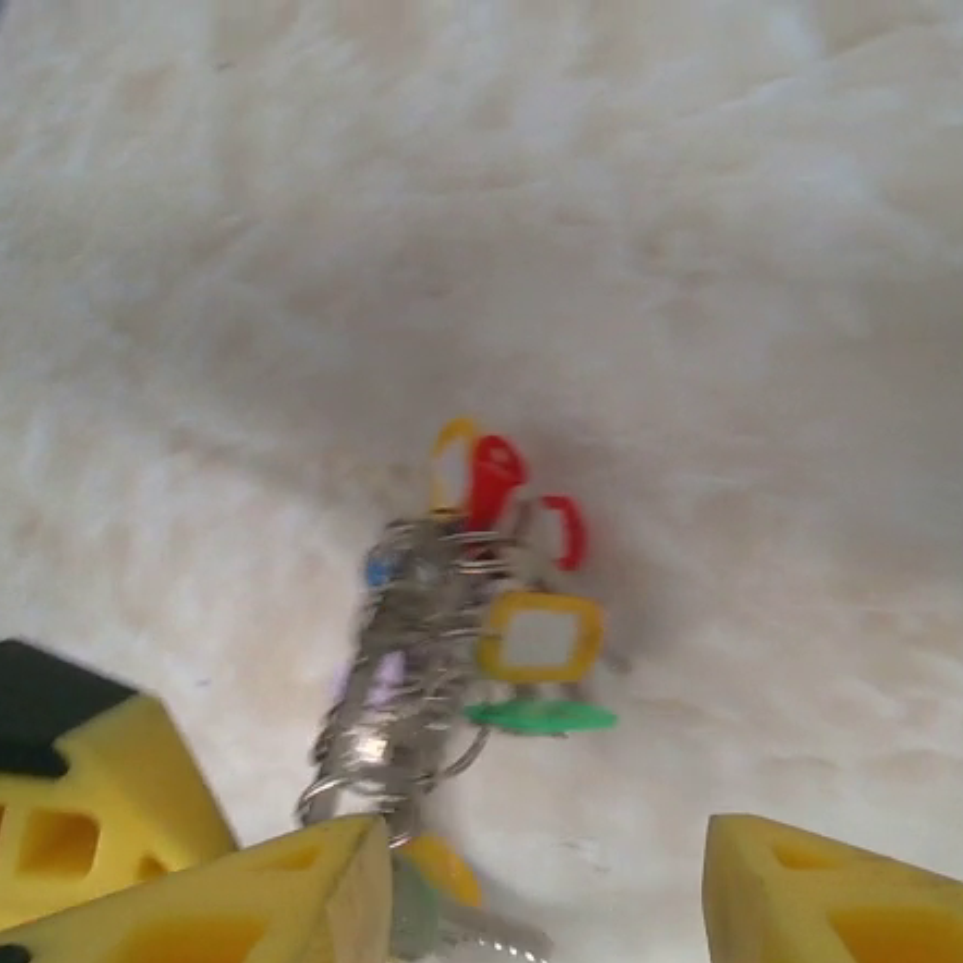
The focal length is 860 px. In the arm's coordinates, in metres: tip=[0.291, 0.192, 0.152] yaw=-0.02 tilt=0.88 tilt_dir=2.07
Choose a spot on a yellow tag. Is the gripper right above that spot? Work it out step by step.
Yellow tag: at (545, 637)
Spot straight below the gripper: (844, 810)
Error right in the picture ≈ -0.066 m
Error up in the picture ≈ 0.045 m
Picture right, in the arm's axes = (cos(yaw), sin(yaw)) = (cos(-0.02), sin(-0.02)) = (1.000, -0.020)
Picture up, in the arm's axes = (-sin(yaw), cos(yaw)) = (0.020, 1.000)
Move = error right · picture right + error up · picture up = -0.066 · (1.000, -0.020) + 0.045 · (0.020, 1.000) = (-0.065, 0.046) m
New position = tip + move = (0.291, 0.192) + (-0.065, 0.046) = (0.226, 0.238) m
Distance to move = √((-0.065)² + 0.046²) = 0.080 m
Lined up (within 0.02 m)? 0.080 ≥ 0.02, so no
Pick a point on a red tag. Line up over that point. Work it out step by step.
Red tag: at (495, 469)
Spot straight below the gripper: (844, 810)
Error right in the picture ≈ -0.094 m
Error up in the picture ≈ 0.103 m
Picture right, in the arm's axes = (cos(yaw), sin(yaw)) = (cos(-0.02), sin(-0.02)) = (1.000, -0.020)
Picture up, in the arm's axes = (-sin(yaw), cos(yaw)) = (0.020, 1.000)
Move = error right · picture right + error up · picture up = -0.094 · (1.000, -0.020) + 0.103 · (0.020, 1.000) = (-0.092, 0.105) m
New position = tip + move = (0.291, 0.192) + (-0.092, 0.105) = (0.199, 0.297) m
Distance to move = √((-0.092)² + 0.105²) = 0.140 m
Lined up to begin with (within 0.02 m)? 0.140 ≥ 0.02, so no
